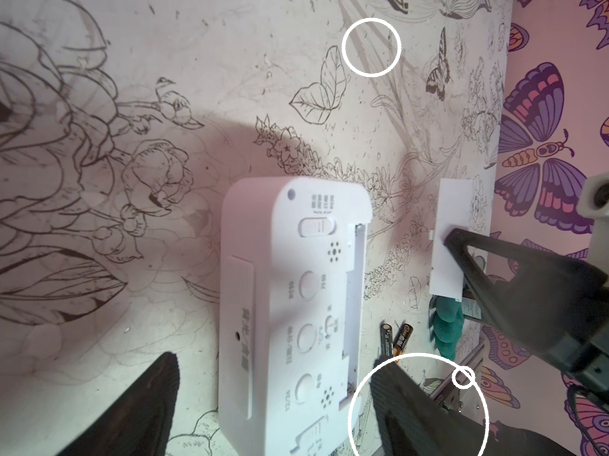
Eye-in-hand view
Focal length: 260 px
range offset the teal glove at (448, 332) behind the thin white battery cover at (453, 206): 0.14 m
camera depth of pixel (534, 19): 0.59 m
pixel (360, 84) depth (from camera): 0.21 m
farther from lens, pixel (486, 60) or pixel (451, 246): pixel (486, 60)
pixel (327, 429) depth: 0.14 m
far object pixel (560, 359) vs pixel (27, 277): pixel (560, 359)
